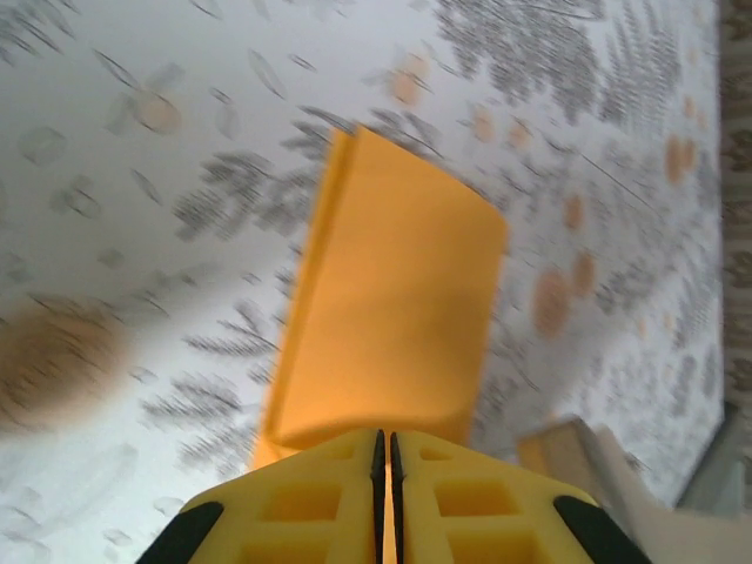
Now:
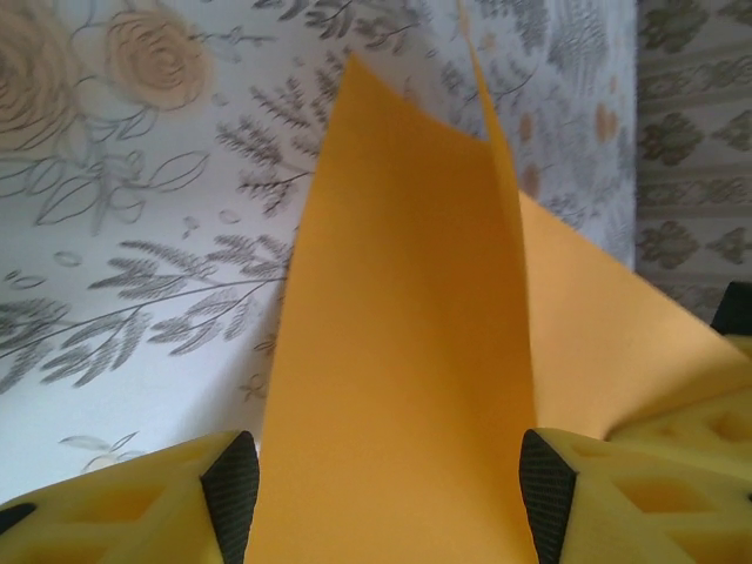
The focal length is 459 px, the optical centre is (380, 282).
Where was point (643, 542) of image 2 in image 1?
on the gripper
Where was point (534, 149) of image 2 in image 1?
[585, 232]
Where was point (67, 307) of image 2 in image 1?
out of view
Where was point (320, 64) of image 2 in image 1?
[281, 263]
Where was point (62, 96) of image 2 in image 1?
out of view
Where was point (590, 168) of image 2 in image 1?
[661, 219]
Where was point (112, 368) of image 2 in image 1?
out of view
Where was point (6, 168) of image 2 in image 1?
out of view
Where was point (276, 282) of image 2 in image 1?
hidden
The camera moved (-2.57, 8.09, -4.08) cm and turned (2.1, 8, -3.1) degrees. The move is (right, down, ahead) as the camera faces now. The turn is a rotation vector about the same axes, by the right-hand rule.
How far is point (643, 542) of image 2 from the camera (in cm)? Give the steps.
Match in image 1: it moves with the camera, so can't triangulate
Estimated depth ≈ 5.4 cm
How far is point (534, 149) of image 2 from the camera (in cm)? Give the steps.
Match in image 1: (585, 232)
Lens distortion: small
Corrected for the turn = (585, 232) rotated by (-2.1, -8, 3.1) degrees = (514, 260)
Disparity in y = 260 - 149 = 111 px
Pixels from centre = 260 - 282 = -22 px
Depth = (focal length · move down - pixels from centre · move ahead) / disparity = (459 · 8.09 - (-22) · (-4.08)) / 111 = (3713.31 - 89.76) / 111 = 3623.55 / 111 = 32.6 cm
